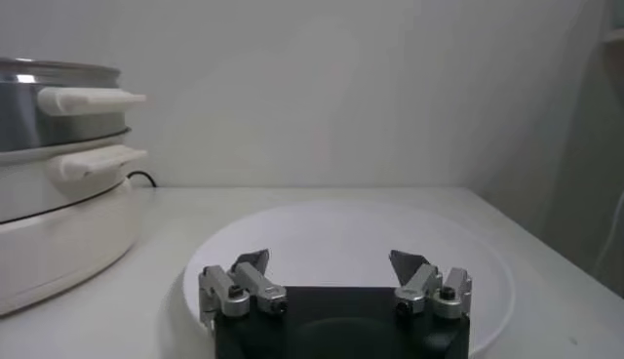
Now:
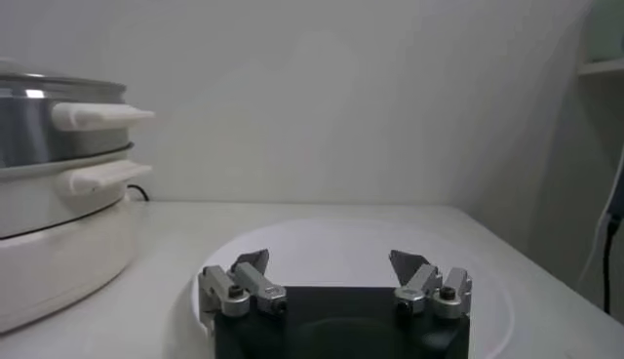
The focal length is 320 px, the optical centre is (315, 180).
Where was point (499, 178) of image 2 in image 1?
[512, 157]
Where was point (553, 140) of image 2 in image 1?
[571, 117]
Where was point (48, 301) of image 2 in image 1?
[49, 284]
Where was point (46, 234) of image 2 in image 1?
[43, 219]
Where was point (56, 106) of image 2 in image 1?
[42, 91]
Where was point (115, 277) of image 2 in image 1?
[117, 261]
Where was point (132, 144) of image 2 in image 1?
[129, 129]
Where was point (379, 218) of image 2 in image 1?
[385, 200]
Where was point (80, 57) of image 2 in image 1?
[82, 44]
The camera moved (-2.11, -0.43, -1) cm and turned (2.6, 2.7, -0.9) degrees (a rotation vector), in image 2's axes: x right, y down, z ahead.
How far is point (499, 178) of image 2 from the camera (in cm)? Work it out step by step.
In image 1: (512, 157)
Lens distortion: small
Without the rotation = (512, 157) rotated by (-2.6, -2.7, 0.9) degrees = (492, 175)
Shift in x = 492 - 499 = -7 px, too small to triangulate
Estimated depth ≈ 66.6 cm
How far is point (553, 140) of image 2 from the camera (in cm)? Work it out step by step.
In image 1: (571, 117)
Lens distortion: small
Without the rotation = (571, 117) rotated by (-2.6, -2.7, 0.9) degrees = (546, 138)
Shift in x = 546 - 553 = -7 px, too small to triangulate
Estimated depth ≈ 64.6 cm
